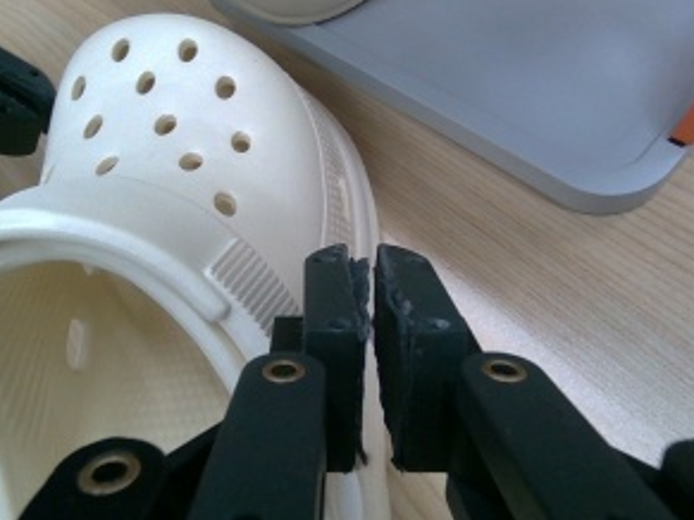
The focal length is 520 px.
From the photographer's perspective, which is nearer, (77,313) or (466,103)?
(77,313)

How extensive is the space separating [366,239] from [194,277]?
9.3cm

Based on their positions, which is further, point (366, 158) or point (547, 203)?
point (366, 158)

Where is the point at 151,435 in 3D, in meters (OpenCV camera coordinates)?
(-0.069, 0.062, 0.178)

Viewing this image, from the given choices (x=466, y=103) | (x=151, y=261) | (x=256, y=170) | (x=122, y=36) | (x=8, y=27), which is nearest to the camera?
(x=151, y=261)

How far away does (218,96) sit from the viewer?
0.159 m

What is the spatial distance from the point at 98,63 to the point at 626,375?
191mm

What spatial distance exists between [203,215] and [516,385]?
0.217 ft

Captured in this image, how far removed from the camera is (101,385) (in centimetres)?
17.7

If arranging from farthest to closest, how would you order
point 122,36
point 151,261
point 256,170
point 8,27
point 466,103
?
point 8,27, point 466,103, point 122,36, point 256,170, point 151,261

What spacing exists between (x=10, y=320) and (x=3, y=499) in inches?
1.84

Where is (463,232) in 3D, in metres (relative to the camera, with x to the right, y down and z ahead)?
(0.041, -0.010, 0.186)

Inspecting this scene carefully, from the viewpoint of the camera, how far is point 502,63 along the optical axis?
0.200 meters

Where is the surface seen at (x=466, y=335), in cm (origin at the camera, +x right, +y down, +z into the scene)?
(1.7, 1.1, 7.4)

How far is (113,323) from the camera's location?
0.183 m

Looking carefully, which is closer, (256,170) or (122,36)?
(256,170)

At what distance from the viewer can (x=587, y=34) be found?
19.6 cm

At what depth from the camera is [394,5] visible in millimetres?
225

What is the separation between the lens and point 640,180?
0.548 feet

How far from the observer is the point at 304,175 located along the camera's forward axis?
0.150m

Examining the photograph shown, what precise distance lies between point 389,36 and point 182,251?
164mm

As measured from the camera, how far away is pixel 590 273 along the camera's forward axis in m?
0.171

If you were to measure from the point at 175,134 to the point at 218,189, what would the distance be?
0.090ft
